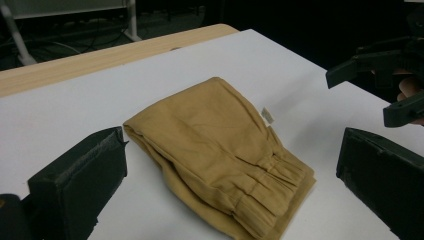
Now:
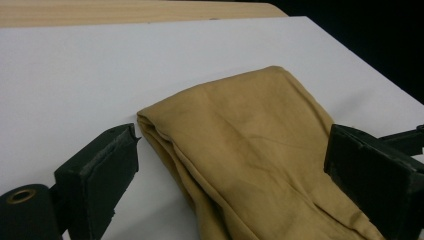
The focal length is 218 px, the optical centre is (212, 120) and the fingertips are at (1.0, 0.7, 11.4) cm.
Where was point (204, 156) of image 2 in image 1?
[162, 138]
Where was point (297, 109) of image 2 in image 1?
[228, 103]
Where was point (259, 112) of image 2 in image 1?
[202, 109]
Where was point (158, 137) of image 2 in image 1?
[135, 134]
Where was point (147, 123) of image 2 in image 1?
[129, 128]
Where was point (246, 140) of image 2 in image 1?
[191, 128]
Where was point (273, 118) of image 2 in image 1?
[212, 112]
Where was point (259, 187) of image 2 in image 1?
[200, 152]
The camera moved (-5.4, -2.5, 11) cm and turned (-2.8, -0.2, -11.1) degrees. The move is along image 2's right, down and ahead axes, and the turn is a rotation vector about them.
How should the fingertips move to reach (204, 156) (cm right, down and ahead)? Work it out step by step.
Same point in image 1: (162, 138)
Lens distortion: small
With the camera's turn undone = (162, 138) rotated by (2.8, 0.2, 11.1) degrees = (161, 118)
Parallax in x = 161 − 204 = -43 px
Pixels from centre = 161 − 212 = -51 px
Depth = (focal length × move right − pixels from centre × move ahead) / parallax = (218 × (-5.4) − (-51) × 11) / (-43) = (-1177.2 − (-561)) / (-43) = -616.2 / (-43) = 14.3 cm
Right of the camera = (x − centre x) × depth / focal length = (204 − 212) × 14.3 / 218 = -0.5 cm
Down from the camera = (y − centre y) × depth / focal length = (156 − 120) × 14.3 / 218 = 2.4 cm
Offset = (right, down, depth) − fingertips = (-0.5, 2.4, 14.3) − (1.0, 0.7, 11.4) = (-1.5, 1.7, 2.9) cm
Between the fingers? no
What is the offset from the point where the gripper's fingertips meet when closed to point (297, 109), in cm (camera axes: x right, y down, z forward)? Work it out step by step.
Same point in image 1: (228, 103)
Lens distortion: small
With the camera's turn undone = (228, 103) rotated by (2.8, 0.2, 11.1) degrees = (233, 96)
Parallax in x = 233 − 297 = -64 px
Pixels from centre = 233 − 212 = 21 px
Depth = (focal length × move right − pixels from centre × move ahead) / parallax = (218 × (-5.4) − 21 × 11) / (-64) = (-1177.2 − 231) / (-64) = -1408.2 / (-64) = 22.0 cm
Right of the camera = (x − centre x) × depth / focal length = (297 − 212) × 22.0 / 218 = 8.6 cm
Down from the camera = (y − centre y) × depth / focal length = (109 − 120) × 22.0 / 218 = -1.1 cm
Offset = (right, down, depth) − fingertips = (8.6, -1.1, 22.0) − (1.0, 0.7, 11.4) = (7.6, -1.8, 10.6) cm
Between the fingers? no
